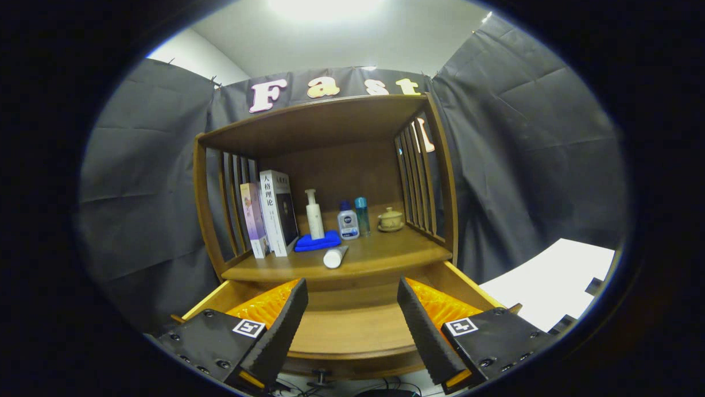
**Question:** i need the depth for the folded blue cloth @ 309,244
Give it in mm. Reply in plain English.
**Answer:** Approximately 511 mm.

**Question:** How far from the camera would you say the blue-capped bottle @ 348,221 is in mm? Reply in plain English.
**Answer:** Its depth is about 569 mm.

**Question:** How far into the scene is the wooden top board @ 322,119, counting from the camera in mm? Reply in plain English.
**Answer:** Maybe 412 mm.

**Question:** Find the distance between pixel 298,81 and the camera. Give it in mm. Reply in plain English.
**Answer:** 1168 mm from the camera.

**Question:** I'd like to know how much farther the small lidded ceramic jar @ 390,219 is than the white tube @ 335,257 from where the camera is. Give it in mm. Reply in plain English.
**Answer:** The gap is 220 mm.

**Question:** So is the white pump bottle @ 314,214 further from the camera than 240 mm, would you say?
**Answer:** Yes

